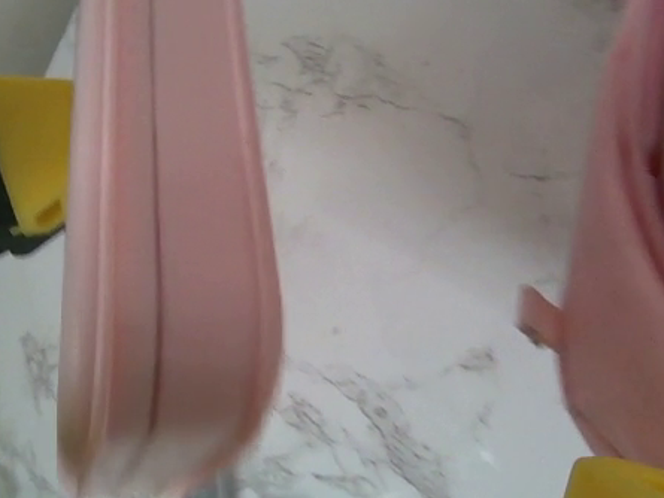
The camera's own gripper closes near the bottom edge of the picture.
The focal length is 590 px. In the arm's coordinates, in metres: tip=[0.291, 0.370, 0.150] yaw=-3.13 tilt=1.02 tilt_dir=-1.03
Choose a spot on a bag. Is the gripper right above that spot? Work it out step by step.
Bag: at (649, 331)
Spot straight below the gripper: (275, 481)
Gap right in the picture ≈ 0.050 m
Gap up in the picture ≈ 0.024 m
Picture right, in the arm's axes = (cos(yaw), sin(yaw)) = (cos(-3.13), sin(-3.13)) = (-1.000, -0.012)
Picture up, in the arm's axes = (-sin(yaw), cos(yaw)) = (0.012, -1.000)
Move = gap right · picture right + gap up · picture up = 0.050 · (-1.000, -0.012) + 0.024 · (0.012, -1.000) = (-0.050, -0.025) m
Goal = tip + move = (0.291, 0.370) + (-0.050, -0.025) = (0.241, 0.345) m
Length of the move = √((-0.050)² + (-0.025)²) = 0.056 m
Lined up (within 0.02 m)? 0.056 ≥ 0.02, so no
